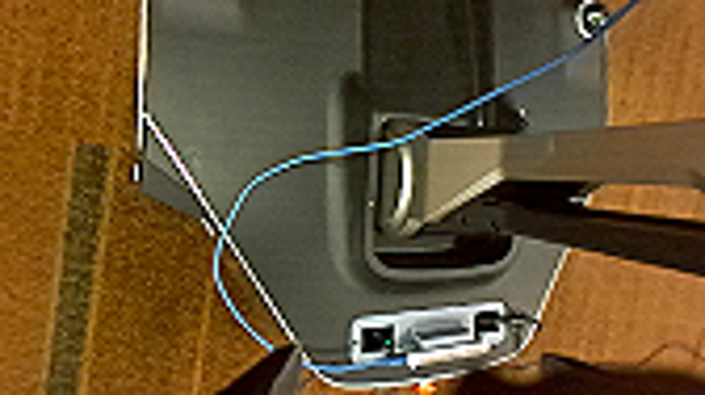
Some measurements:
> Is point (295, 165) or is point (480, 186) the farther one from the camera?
My answer is point (295, 165).
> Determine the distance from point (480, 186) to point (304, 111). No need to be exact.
I get 8 inches.
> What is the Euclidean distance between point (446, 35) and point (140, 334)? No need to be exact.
~27 inches
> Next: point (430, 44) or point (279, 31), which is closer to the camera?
Point (279, 31) is closer to the camera.
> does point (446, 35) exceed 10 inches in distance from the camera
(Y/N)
Y.
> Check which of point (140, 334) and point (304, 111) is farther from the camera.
Point (140, 334), by depth.
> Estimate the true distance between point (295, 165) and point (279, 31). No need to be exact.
Around 6 inches, point to point.
